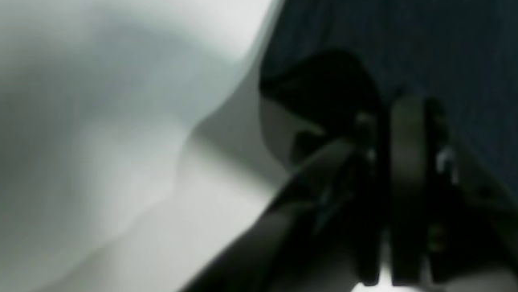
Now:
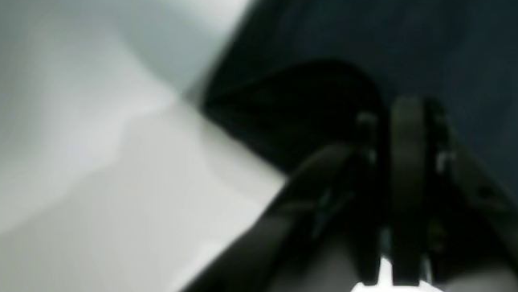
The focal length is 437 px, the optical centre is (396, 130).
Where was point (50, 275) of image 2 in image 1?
[121, 194]
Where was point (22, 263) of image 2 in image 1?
[93, 184]
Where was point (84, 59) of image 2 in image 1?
out of view
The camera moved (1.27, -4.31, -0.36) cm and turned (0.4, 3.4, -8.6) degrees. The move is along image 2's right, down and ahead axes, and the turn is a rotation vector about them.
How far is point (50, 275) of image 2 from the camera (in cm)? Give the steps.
In image 1: (121, 194)
Lens distortion: small
With the camera's turn undone = (121, 194) rotated by (-0.4, -3.4, 8.6) degrees = (76, 154)
Disparity in y = 154 - 275 = -121 px
Pixels from centre = 154 - 130 = 24 px
Depth = (focal length × move down - pixels from centre × move ahead) / disparity = (437 × (-4.31) - 24 × (-0.36)) / (-121) = (-1883.47 - (-8.64)) / (-121) = -1874.83 / (-121) = 15.5 cm
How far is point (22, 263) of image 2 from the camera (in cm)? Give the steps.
In image 1: (93, 184)
Lens distortion: too large to triangulate
Depth by eye ≈ 15.0 cm
